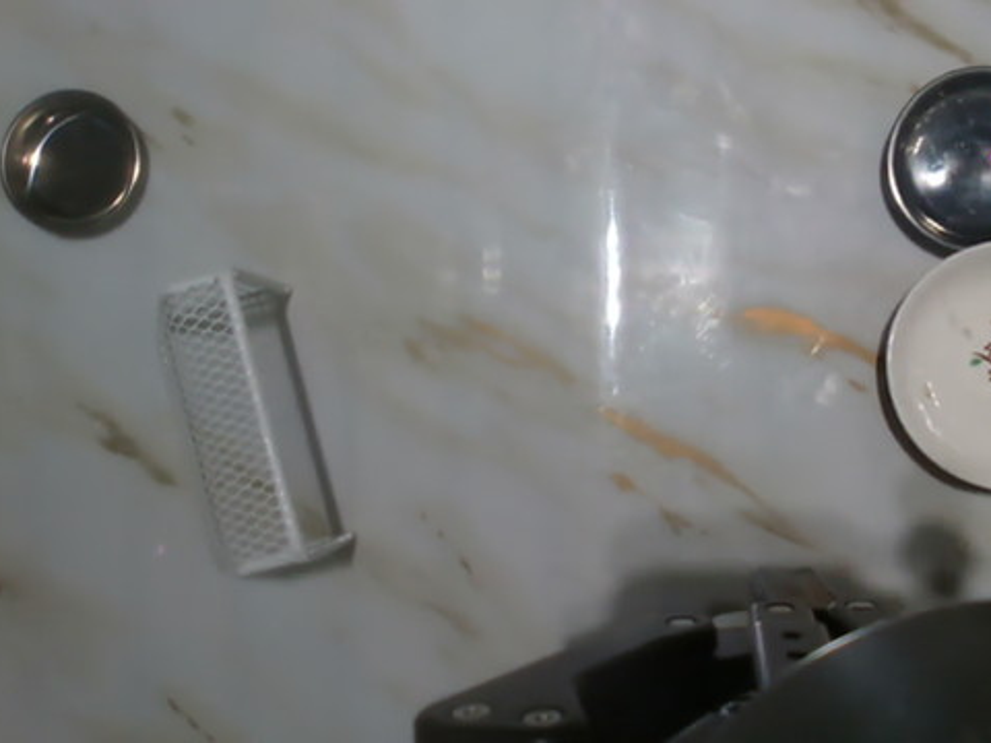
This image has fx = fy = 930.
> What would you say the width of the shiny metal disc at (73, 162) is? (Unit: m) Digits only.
0.060
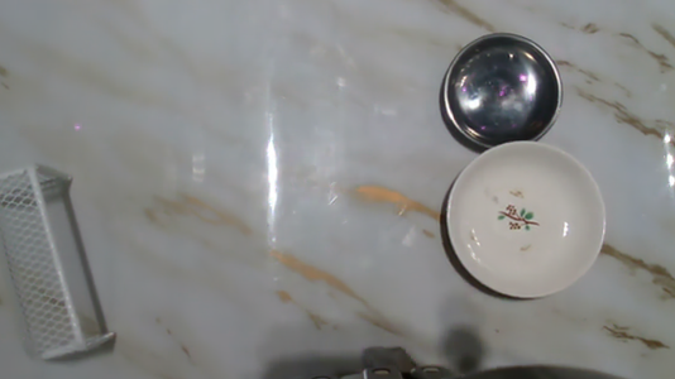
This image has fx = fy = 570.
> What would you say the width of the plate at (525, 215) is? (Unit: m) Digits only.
0.101
